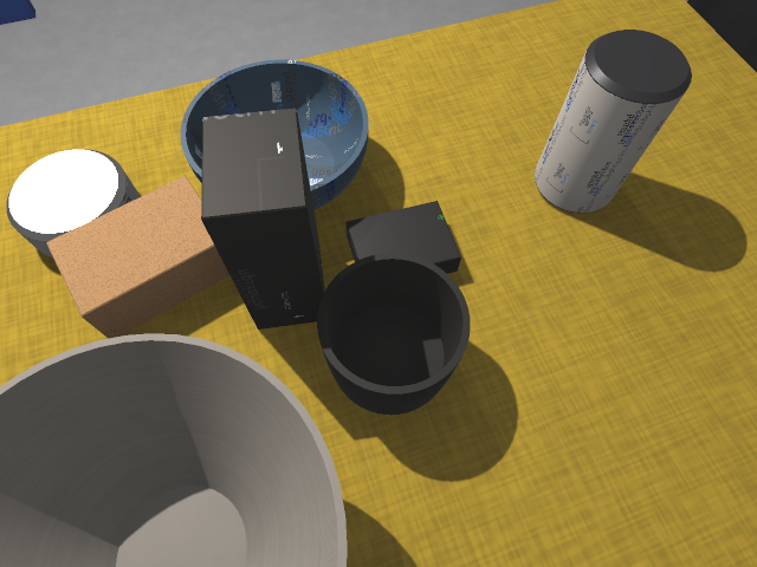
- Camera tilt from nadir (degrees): 28
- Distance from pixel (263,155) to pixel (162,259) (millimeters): 126
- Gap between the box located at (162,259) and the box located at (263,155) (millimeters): 10
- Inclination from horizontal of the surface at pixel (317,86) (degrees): 79
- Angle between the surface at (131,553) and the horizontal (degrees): 0
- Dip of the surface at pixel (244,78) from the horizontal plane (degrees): 87
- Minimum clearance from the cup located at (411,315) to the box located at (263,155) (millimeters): 7
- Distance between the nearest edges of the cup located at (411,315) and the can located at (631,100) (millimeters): 139
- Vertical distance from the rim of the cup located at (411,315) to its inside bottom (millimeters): 60
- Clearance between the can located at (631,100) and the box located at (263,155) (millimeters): 184
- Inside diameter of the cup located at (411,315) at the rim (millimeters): 81
